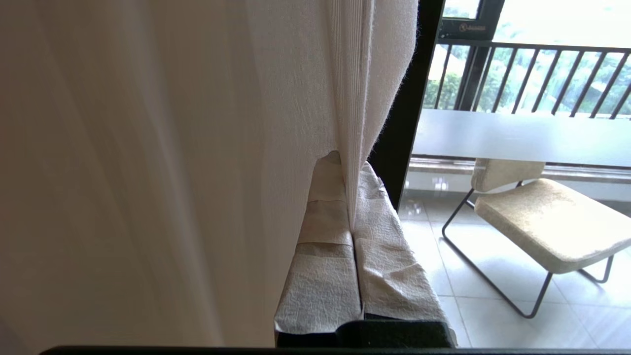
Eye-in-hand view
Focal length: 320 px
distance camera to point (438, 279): 1.54m
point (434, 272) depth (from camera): 1.57m
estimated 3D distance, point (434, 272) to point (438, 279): 0.04m
